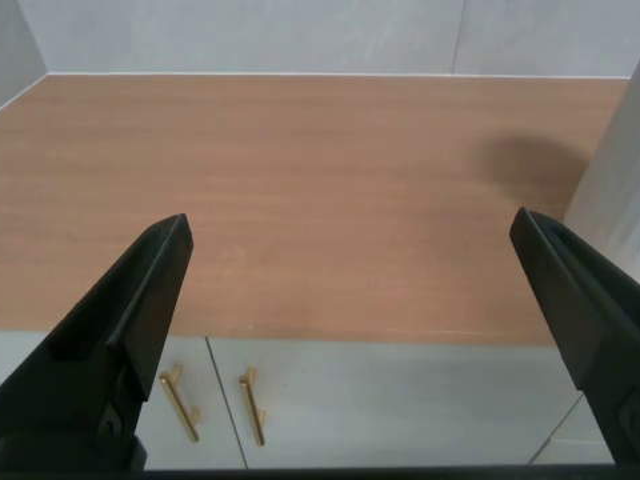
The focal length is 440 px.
Q1. Please report the distance between the lens and the spot at pixel (123, 52). In centimetres, please. Use a full sentence.
A1. Seen from the camera, the spot at pixel (123, 52) lies at a depth of 81.1 cm.

Q2. Nearer to camera: the spot at pixel (216, 226), or the spot at pixel (531, 91)? Use a full sentence.
A2. In the comparison between the spot at pixel (216, 226) and the spot at pixel (531, 91), the closer to the camera is the spot at pixel (216, 226).

Q3. Of the two, the spot at pixel (515, 296) and the spot at pixel (438, 136), which is closest to the camera? Use a full sentence.
A3. In the depth comparison of the spot at pixel (515, 296) and the spot at pixel (438, 136), the closer one is the spot at pixel (515, 296).

Q4. Compute the depth of the spot at pixel (484, 151) in camera coordinates. In centimetres, please. Use a full sentence.
A4. In this image, the depth of the spot at pixel (484, 151) is roughly 61.5 cm.

Q5. How much is the distance from the spot at pixel (198, 68) to the spot at pixel (123, 52)? In centimetres, please. Use a full sentence.
A5. As the crow flies, the spot at pixel (198, 68) to the spot at pixel (123, 52) is 14.0 cm.

Q6. Please tell me the depth of the spot at pixel (198, 68) as seen from the camera. In centimetres, please. Use a full sentence.
A6. From the lens, the spot at pixel (198, 68) is about 82.8 cm away.

Q7. how far the spot at pixel (531, 91) from the spot at pixel (438, 136)
In centimetres, please. Use a full sentence.
A7. The distance of the spot at pixel (531, 91) from the spot at pixel (438, 136) is about 26.3 cm.

